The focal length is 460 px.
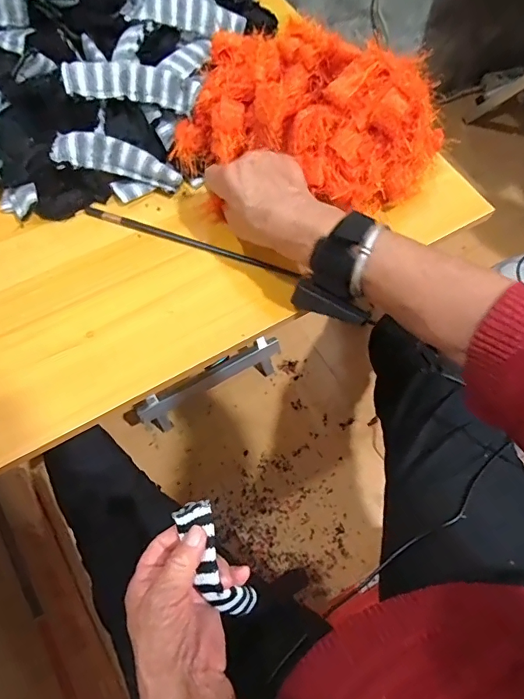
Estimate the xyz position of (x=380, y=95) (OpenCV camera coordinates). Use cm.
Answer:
(10.2, -21.8, 39.6)

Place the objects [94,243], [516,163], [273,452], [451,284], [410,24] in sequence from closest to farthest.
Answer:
[451,284] → [94,243] → [273,452] → [410,24] → [516,163]

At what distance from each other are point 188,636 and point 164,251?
322 mm

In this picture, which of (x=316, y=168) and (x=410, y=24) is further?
(x=410, y=24)

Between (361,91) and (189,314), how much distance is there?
249mm

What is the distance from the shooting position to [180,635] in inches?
12.15

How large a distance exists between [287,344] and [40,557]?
55.8 cm

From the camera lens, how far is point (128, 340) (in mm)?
419

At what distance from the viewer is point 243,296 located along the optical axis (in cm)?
43.4

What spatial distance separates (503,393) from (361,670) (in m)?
0.21

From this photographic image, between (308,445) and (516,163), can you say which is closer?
(308,445)

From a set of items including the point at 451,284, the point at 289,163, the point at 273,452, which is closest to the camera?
the point at 451,284

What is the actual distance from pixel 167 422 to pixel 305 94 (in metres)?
0.61

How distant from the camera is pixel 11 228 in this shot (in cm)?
45.1

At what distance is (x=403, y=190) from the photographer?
0.45 metres

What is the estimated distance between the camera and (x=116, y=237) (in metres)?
0.45

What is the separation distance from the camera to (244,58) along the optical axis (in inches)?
17.20

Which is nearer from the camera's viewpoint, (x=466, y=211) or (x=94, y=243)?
(x=94, y=243)

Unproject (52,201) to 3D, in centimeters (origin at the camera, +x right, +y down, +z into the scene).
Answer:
(-20.5, -14.5, 45.1)

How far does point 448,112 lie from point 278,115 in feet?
3.25

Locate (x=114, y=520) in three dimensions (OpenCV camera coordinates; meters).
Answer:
(-0.171, 0.198, 0.534)

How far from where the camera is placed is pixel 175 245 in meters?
0.45

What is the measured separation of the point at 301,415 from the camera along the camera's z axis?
885 millimetres
